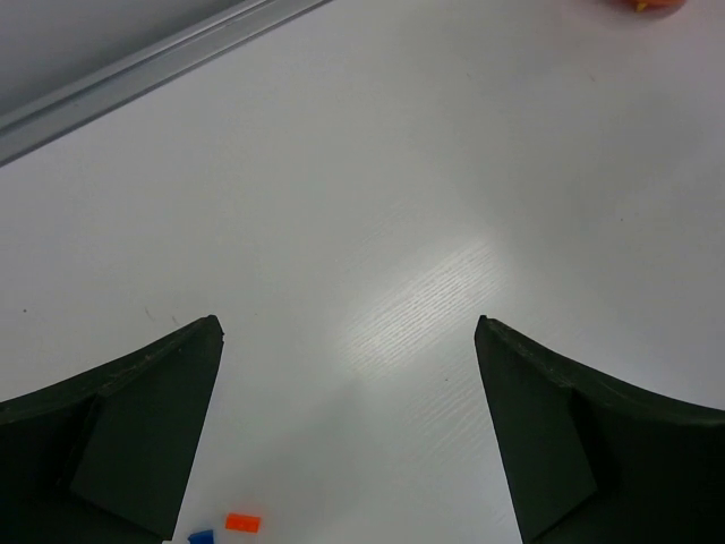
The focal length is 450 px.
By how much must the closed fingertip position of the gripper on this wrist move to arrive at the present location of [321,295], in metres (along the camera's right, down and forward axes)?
(-0.032, 0.000, 0.224)

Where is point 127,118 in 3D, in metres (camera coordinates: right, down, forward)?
(-0.214, -0.138, 0.393)

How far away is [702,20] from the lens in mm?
496

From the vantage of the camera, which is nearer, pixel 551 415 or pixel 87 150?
pixel 551 415

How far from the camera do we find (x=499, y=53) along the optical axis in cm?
45.5

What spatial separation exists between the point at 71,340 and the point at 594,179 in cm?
48.3

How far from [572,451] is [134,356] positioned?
0.100 m

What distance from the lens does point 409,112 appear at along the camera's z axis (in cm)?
42.6

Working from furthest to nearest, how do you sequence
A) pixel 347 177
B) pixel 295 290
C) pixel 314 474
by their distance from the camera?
pixel 347 177, pixel 295 290, pixel 314 474

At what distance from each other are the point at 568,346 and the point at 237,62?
0.400 m

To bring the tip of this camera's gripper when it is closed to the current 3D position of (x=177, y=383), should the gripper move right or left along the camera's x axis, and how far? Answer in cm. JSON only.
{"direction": "left", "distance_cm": 4.3}

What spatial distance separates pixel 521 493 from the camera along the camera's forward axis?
0.357 ft

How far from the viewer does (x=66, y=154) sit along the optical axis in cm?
37.9

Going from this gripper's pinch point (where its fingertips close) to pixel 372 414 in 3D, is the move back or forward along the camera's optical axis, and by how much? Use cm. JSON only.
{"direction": "forward", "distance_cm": 20.6}

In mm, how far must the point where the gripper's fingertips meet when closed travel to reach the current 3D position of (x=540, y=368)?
69

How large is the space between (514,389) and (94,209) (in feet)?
1.248

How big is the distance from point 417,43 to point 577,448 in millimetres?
452

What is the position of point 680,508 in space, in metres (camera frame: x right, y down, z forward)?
(0.042, 0.031, 0.058)

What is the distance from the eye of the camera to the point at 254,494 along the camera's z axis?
0.332m

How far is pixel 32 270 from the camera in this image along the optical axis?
0.353m

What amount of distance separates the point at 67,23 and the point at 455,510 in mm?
515

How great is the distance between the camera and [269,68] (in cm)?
42.1

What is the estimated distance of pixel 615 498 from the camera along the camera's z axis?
6.9 cm

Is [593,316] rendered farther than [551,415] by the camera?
Yes

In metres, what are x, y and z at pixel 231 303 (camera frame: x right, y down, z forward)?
(-0.111, 0.025, 0.364)

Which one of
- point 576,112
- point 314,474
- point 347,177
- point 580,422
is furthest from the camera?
point 576,112

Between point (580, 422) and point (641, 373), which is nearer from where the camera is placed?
point (580, 422)
